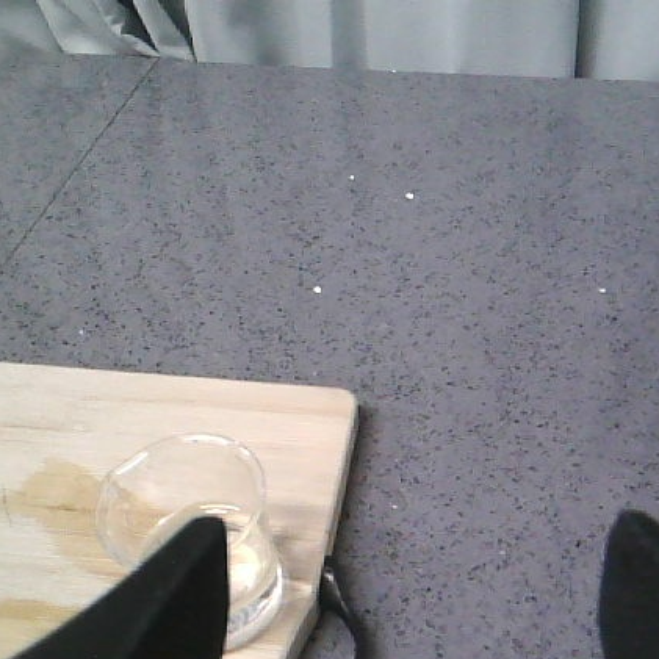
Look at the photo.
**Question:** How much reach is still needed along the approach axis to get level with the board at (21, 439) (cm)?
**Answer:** 19cm

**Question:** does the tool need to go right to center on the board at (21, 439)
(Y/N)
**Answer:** N

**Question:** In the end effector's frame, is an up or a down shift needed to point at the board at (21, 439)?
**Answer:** down

